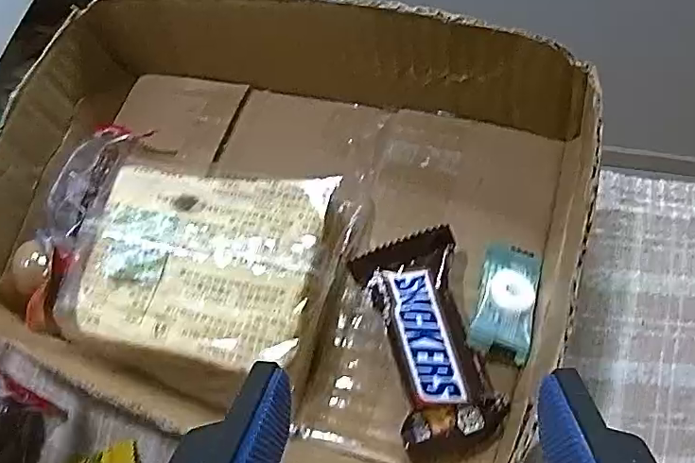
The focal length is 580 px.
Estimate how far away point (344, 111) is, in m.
0.275
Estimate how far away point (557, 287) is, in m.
0.203
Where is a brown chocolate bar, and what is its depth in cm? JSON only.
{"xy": [455, 407], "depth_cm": 20.5}
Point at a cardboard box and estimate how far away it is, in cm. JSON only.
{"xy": [471, 126], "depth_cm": 26.0}
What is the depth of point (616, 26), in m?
0.703
